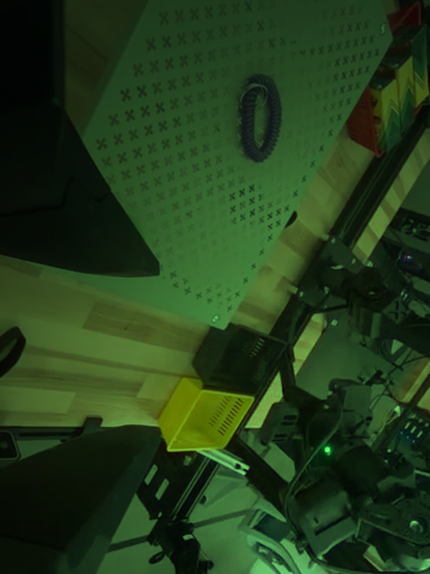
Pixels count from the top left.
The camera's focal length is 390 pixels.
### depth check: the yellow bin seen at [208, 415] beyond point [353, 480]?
yes

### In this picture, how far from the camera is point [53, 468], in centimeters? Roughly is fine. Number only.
8

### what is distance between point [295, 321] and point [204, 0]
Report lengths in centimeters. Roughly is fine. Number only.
54

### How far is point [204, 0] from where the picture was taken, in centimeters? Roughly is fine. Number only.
25

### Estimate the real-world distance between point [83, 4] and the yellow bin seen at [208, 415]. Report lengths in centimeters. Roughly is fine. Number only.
60

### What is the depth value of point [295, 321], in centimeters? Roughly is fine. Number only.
72

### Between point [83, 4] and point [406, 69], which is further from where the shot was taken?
point [406, 69]

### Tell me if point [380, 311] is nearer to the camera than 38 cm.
no

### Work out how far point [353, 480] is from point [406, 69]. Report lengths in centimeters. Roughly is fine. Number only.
52

